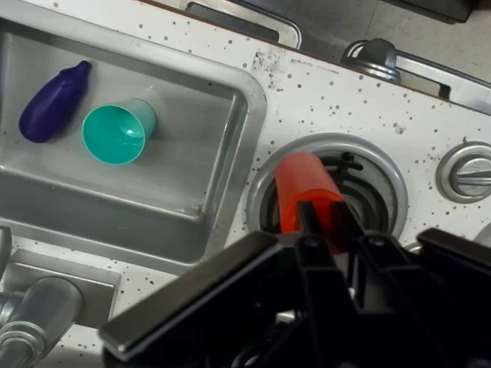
> Checking: how far is the purple eggplant from my camera right now? Measure in cm. Roughly is fine.
Looks like 34 cm.
> From where this photo was taken, how far away is the teal mug? Measure in cm. Roughly is fine.
The depth is 33 cm.
> Measure longest side of the purple eggplant. Measure in cm. Roughly is fine.
It measures roughly 9 cm.
